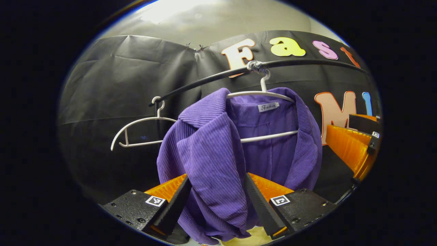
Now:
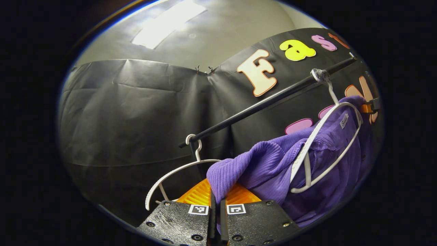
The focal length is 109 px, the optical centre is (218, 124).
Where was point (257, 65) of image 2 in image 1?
[240, 51]
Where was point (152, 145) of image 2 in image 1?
[130, 103]
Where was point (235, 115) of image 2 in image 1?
[184, 86]
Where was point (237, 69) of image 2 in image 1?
[222, 51]
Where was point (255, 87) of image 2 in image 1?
hidden
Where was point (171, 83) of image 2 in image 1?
[159, 56]
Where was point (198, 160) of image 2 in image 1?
[158, 117]
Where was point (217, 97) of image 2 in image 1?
[196, 71]
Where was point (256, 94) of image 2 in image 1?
hidden
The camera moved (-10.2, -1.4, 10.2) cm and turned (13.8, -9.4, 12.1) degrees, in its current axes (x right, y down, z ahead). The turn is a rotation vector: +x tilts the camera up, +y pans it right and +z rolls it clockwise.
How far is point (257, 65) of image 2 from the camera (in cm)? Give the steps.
Same point in image 1: (240, 51)
Lens distortion: too large to triangulate
Depth by eye ≈ 56.1 cm
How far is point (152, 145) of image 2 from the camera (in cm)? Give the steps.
Same point in image 1: (130, 103)
Lens distortion: too large to triangulate
Depth by eye ≈ 32.2 cm
